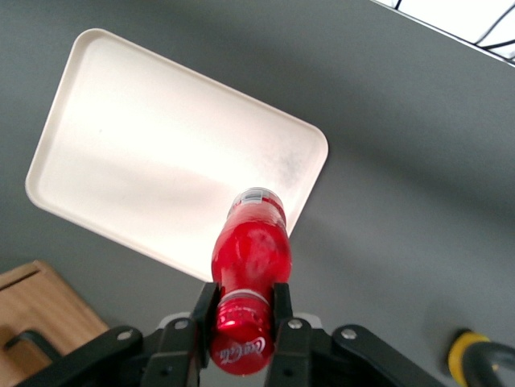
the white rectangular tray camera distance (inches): 17.6
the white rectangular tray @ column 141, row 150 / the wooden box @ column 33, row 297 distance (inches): 9.7
